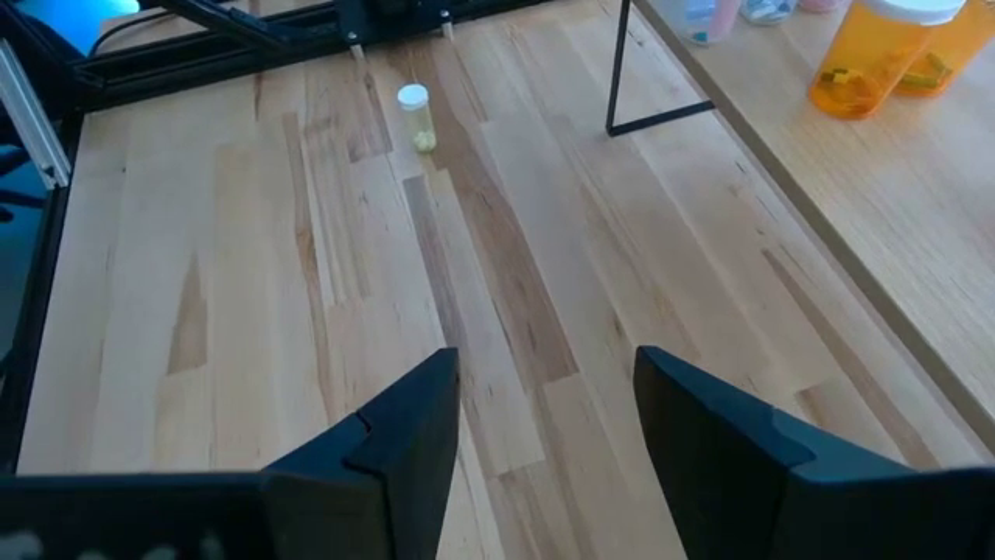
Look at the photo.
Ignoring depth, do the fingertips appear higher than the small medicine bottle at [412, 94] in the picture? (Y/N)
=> N
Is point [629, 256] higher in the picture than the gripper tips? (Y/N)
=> Y
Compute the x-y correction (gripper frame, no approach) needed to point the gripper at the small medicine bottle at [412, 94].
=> 0.096 meters left, 0.056 meters up
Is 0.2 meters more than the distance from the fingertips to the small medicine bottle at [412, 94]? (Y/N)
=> N
